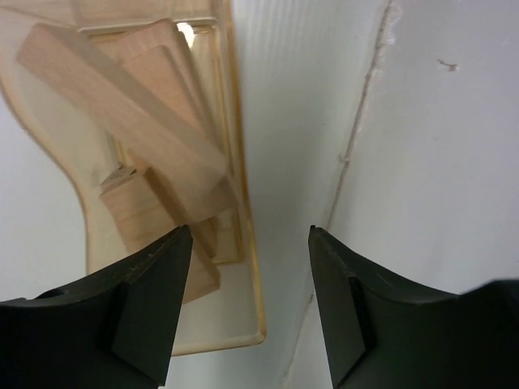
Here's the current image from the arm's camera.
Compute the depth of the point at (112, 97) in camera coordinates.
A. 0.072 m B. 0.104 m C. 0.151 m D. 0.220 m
B
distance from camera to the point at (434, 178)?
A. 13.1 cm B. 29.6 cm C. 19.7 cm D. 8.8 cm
C
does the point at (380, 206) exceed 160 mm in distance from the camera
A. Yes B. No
A
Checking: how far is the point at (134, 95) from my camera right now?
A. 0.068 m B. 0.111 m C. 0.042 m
B
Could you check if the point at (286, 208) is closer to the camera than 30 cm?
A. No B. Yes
B
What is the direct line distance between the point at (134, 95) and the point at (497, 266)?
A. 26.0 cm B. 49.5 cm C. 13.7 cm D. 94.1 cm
A
